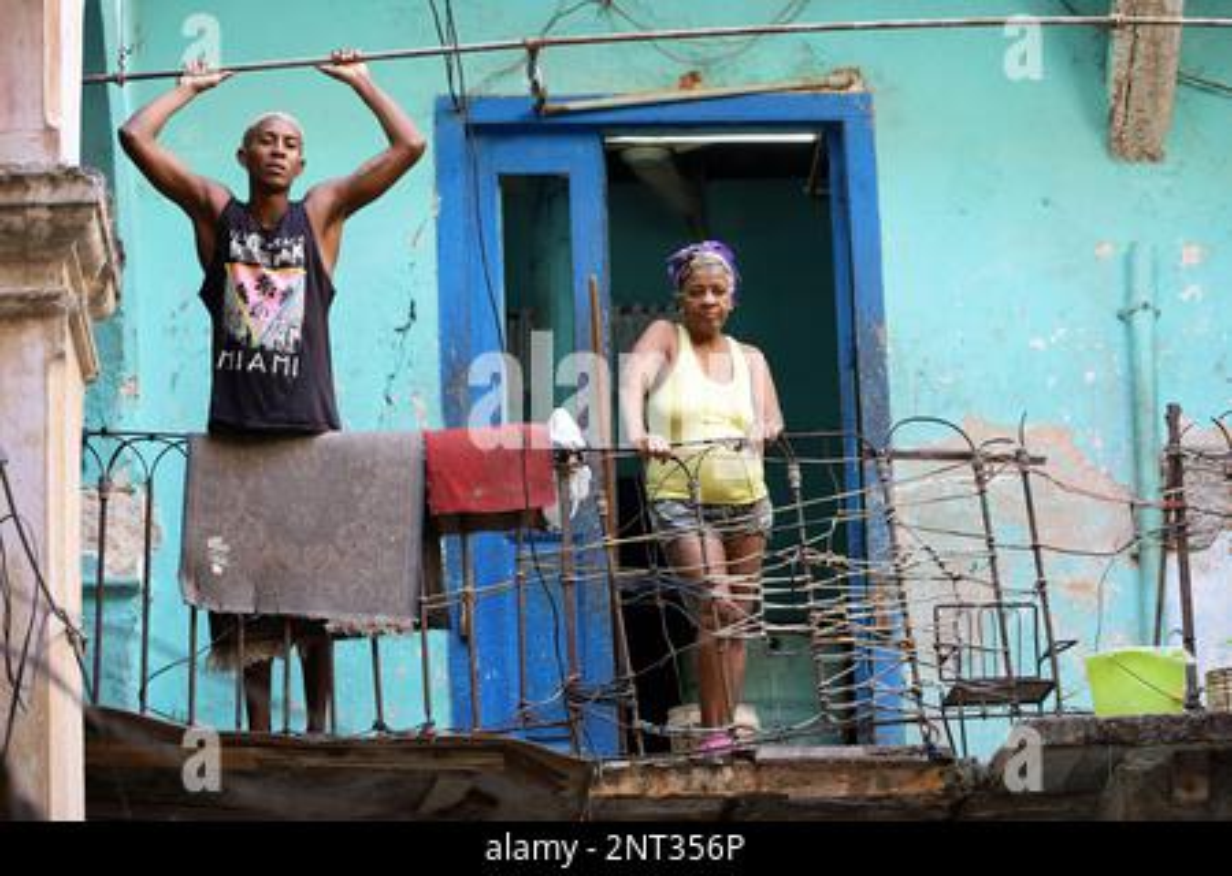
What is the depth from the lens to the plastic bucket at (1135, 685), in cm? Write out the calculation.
Edge pixels: (1085, 676), (1188, 676)
Actual size across the line of sight ≈ 34.1 cm
Size in pixels = 1188 − 1085 = 103 px
Focal length ≈ 3560 px
Depth = focal length × actual size ÷ size in pixels = 3560 × 34.1 ÷ 103 = 1178.6 cm
